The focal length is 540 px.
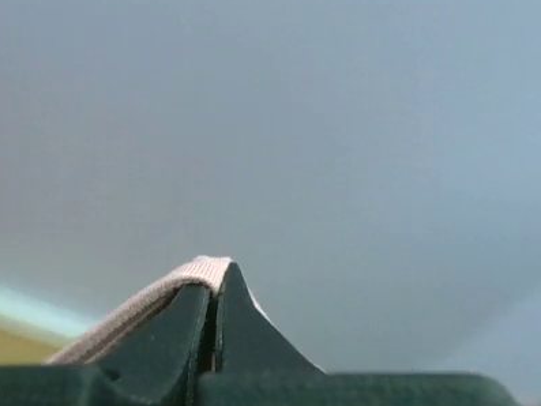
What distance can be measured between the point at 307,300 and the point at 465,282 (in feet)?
0.863

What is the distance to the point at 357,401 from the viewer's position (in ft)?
0.106

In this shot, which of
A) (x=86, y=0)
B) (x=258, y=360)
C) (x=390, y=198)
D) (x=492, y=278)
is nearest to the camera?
(x=258, y=360)

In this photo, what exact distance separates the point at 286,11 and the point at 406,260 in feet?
1.461

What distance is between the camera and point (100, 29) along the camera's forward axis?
544mm

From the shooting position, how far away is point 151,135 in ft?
2.075

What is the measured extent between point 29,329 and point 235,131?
17.90 inches

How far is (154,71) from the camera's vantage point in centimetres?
58.1

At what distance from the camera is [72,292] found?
2.541 ft

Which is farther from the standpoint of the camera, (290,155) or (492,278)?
(492,278)

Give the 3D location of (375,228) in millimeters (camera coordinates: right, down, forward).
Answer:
(151, 37, 783)

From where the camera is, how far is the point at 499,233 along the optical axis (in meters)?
0.827

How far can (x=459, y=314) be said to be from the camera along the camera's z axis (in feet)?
3.091

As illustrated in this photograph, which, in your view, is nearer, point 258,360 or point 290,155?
point 258,360

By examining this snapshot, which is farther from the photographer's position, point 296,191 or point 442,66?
point 296,191

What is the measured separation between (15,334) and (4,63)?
423mm

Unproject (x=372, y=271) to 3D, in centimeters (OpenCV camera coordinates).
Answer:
(15.8, 10.7, 84.1)

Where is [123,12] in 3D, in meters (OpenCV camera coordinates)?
(-0.151, -0.194, 0.537)

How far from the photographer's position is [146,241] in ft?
2.409

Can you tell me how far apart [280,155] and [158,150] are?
0.497 feet

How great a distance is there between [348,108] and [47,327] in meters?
0.559

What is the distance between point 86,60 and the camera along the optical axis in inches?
22.12

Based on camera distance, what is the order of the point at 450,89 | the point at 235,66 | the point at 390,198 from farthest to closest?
the point at 390,198, the point at 450,89, the point at 235,66
